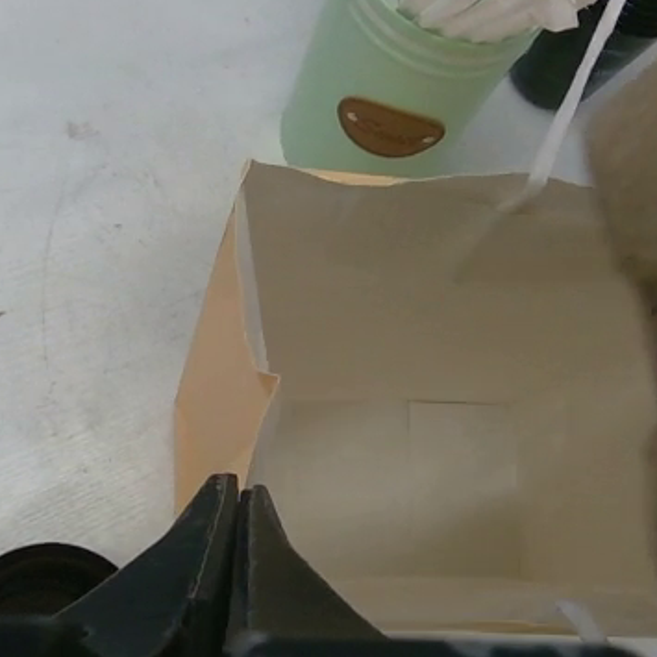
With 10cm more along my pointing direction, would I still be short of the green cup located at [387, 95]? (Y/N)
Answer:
Y
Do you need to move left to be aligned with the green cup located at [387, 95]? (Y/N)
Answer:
N
